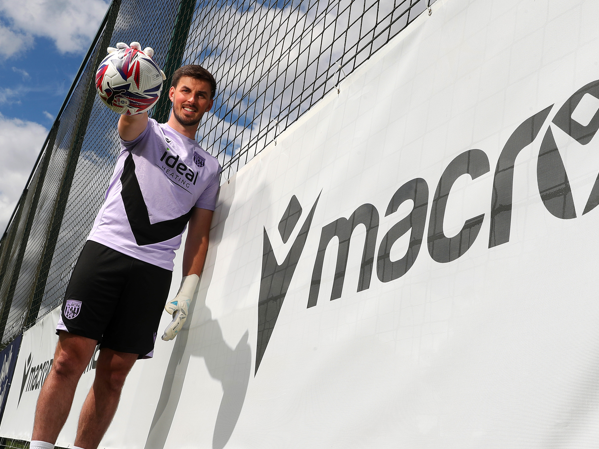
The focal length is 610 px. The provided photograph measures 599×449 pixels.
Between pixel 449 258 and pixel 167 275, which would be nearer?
pixel 449 258

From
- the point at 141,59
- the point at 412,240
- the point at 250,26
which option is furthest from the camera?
the point at 250,26

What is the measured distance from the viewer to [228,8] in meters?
3.43

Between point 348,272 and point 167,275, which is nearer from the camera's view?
point 348,272

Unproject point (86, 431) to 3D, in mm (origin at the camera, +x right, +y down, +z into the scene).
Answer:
(-775, 760, 2312)

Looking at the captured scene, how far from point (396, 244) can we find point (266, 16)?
1869 mm

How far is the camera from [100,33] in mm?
7788

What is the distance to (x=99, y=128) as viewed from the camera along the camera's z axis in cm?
650

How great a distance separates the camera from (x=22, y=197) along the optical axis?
41.4ft

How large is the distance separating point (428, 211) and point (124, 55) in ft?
4.13

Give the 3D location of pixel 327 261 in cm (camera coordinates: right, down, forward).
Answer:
(8, 10, 172)

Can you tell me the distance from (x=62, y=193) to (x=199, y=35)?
421 centimetres

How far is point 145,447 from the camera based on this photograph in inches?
99.9

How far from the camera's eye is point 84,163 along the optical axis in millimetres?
6878

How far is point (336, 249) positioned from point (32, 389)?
462 centimetres

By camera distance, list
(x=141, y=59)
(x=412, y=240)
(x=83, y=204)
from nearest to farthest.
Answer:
(x=412, y=240) < (x=141, y=59) < (x=83, y=204)

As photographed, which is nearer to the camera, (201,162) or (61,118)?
(201,162)

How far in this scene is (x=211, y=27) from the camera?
12.0 ft

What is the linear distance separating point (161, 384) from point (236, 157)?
3.66 feet

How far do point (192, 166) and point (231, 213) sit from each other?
260 millimetres

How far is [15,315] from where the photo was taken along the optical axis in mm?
9495

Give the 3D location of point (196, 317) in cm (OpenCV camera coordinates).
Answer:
(-43, 39, 261)

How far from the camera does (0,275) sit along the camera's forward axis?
41.3 ft
